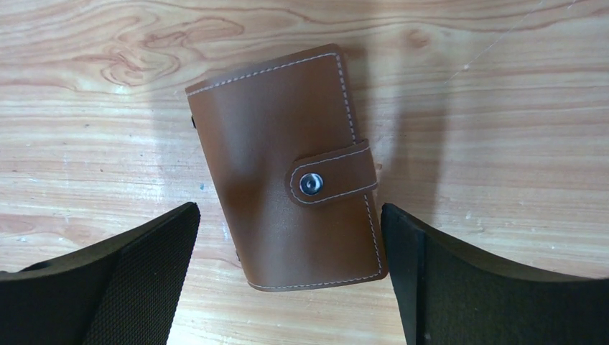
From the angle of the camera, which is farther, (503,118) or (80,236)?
(80,236)

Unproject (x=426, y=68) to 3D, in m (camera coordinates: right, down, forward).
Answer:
(0.057, -0.046, 0.139)

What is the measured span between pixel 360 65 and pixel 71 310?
134 mm

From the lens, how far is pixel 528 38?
5.10 inches

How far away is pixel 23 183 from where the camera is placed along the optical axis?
0.623ft

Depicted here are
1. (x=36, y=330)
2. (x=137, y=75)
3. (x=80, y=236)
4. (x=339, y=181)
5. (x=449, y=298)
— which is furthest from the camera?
(x=80, y=236)

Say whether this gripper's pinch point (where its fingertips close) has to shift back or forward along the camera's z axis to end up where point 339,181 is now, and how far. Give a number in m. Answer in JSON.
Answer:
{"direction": "back", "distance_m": 0.024}

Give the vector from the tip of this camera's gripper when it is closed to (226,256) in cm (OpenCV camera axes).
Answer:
(-3.8, 3.0, 3.1)

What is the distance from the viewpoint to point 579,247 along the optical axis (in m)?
0.15

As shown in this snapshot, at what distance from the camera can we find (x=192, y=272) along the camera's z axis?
18.7 centimetres

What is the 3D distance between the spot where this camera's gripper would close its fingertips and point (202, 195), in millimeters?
55

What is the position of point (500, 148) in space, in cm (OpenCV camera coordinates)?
(9.2, -1.0, 14.2)

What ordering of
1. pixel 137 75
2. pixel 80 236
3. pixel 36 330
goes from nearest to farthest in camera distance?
pixel 36 330, pixel 137 75, pixel 80 236

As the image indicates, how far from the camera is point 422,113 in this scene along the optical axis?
14.4cm

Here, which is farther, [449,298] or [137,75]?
[137,75]

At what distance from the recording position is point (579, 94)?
132 millimetres

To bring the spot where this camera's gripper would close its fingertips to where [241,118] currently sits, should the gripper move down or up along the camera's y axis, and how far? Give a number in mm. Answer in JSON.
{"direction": "up", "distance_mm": 40}

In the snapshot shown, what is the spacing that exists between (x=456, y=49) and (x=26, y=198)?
25.7cm

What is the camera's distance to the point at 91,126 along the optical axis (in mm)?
173

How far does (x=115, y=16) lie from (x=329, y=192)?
13.9 centimetres

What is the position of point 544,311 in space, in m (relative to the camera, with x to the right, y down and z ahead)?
(0.040, 0.023, 0.051)

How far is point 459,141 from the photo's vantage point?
0.14 metres

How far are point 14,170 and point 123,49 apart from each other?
0.11 m

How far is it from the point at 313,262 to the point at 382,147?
0.06m

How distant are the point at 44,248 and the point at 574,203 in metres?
0.30

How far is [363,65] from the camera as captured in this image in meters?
0.14
